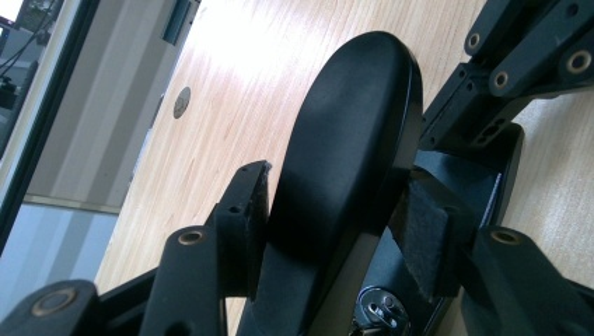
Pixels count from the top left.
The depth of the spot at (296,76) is 0.27 meters.
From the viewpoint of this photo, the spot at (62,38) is 0.96 meters away.
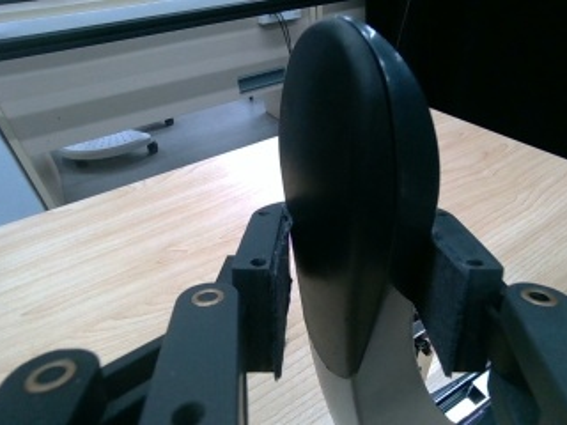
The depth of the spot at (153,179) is 0.55 meters.
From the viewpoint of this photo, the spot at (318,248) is 0.09 meters away.
